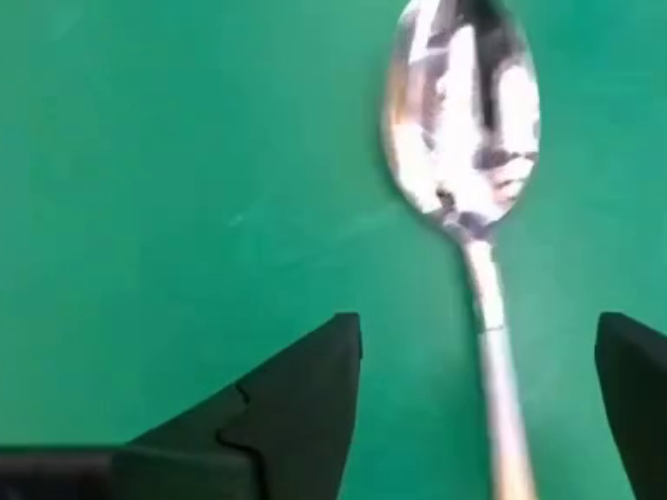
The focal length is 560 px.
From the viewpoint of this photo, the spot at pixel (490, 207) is 14.0 centimeters away.
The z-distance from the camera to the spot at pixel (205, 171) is 16.3 centimeters.
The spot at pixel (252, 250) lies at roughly 15.7 centimeters from the camera.
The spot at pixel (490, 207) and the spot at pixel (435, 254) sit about 2.3 centimeters from each other.
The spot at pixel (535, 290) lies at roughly 15.4 centimeters from the camera.
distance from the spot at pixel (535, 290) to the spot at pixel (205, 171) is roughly 9.9 centimeters
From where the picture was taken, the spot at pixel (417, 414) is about 14.7 centimeters away.
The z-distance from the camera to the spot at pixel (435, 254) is 15.6 centimeters.
